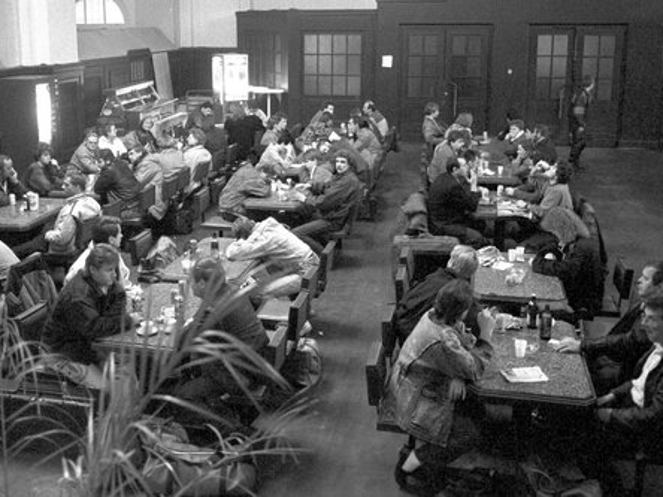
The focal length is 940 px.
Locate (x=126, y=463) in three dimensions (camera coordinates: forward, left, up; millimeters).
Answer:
(2557, 563, -590)

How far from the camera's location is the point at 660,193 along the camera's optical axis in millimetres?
14815

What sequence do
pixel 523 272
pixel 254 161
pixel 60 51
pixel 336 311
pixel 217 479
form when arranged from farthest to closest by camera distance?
pixel 60 51 > pixel 254 161 > pixel 336 311 > pixel 523 272 > pixel 217 479

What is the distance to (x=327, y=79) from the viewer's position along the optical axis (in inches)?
818

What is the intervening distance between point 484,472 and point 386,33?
15411 mm

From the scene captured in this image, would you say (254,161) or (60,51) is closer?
(254,161)

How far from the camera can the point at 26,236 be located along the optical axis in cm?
982

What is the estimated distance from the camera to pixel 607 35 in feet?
61.9

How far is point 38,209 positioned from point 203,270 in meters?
4.65

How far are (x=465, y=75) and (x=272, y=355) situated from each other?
48.4ft

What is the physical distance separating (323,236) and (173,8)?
43.2 feet

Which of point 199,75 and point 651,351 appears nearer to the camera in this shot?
point 651,351

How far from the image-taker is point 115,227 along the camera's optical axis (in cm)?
712

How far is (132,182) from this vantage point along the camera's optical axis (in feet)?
35.1

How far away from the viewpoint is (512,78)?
760 inches

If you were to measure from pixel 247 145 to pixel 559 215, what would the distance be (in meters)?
8.33

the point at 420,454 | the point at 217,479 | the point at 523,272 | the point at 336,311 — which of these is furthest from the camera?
the point at 336,311

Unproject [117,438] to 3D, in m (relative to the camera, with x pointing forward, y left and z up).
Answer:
(2.62, 0.60, -0.53)

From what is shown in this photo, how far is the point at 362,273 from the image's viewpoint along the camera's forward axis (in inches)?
408

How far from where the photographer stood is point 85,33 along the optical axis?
18.2 m

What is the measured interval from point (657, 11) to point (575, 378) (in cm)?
1490

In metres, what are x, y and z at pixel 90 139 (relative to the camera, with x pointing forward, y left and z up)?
(12.54, 3.25, 1.47)
